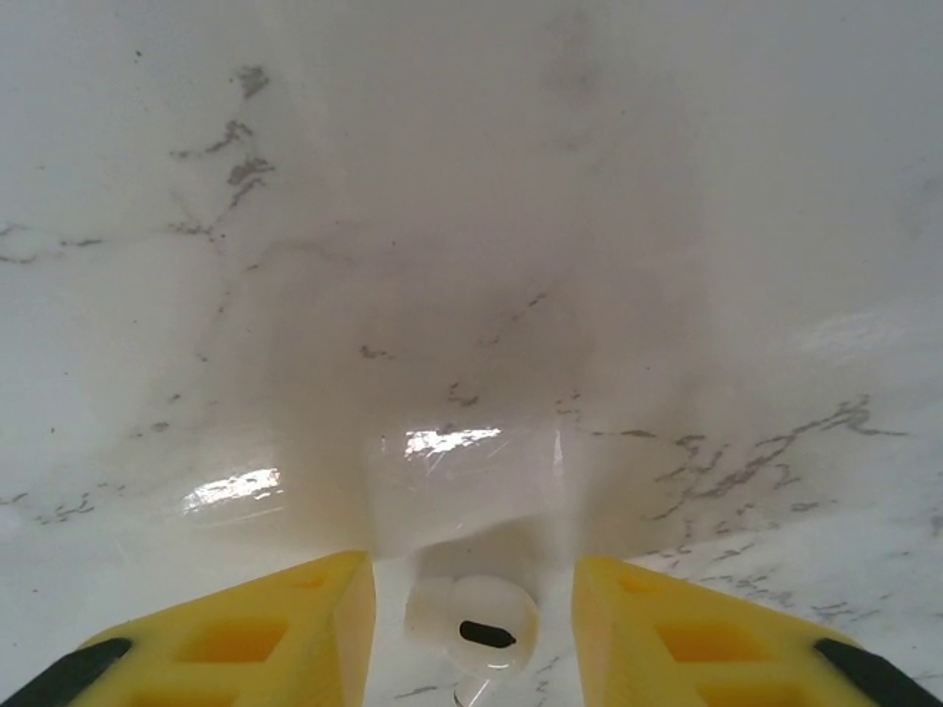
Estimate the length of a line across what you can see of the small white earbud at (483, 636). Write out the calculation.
Physical span ≈ 1.9 cm
Edges: (440, 578), (512, 675)
Apparent span = sqrt((512 - 440)^2 + (675 - 578)^2) = 121 px
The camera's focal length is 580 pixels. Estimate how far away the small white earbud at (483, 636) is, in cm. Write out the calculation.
Distance from the camera = focal length * physical span / apparent span = 580 * 1.9 / 121 = 9.1 cm
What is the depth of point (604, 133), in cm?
6.6
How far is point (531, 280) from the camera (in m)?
0.074
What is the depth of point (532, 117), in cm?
6.5
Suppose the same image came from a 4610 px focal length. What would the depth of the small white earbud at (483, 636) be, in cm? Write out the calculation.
Distance from the camera = focal length * physical span / apparent span = 4610 * 1.9 / 121 = 72.4 cm
